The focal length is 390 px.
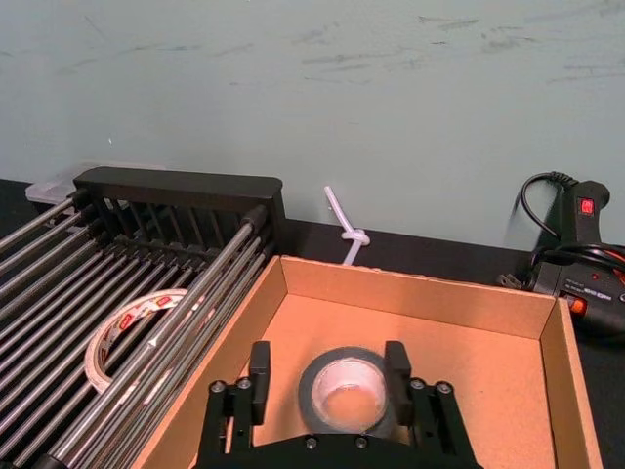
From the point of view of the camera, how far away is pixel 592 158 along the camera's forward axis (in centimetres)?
27.8

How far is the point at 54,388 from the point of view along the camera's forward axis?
27.2cm

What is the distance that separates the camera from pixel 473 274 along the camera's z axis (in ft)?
1.047

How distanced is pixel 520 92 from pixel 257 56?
0.699 ft

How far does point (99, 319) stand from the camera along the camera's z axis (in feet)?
1.051

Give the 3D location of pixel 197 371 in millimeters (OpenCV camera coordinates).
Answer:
(-69, 77, 225)

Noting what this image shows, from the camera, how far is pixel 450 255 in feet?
1.122

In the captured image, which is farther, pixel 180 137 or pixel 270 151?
pixel 180 137

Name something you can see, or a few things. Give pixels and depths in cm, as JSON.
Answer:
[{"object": "silver tape", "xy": [344, 396], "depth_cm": 24.3}]

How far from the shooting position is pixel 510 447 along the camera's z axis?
0.206 metres

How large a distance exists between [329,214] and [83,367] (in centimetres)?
25.3

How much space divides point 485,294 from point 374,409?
0.344 feet

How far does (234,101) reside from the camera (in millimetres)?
370

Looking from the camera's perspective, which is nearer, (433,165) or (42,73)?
(433,165)

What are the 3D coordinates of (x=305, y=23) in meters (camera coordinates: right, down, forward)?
(-0.008, -0.171, 0.302)

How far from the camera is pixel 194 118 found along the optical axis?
401mm

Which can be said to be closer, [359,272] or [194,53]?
[359,272]

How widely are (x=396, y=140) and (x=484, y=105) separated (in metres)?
0.073
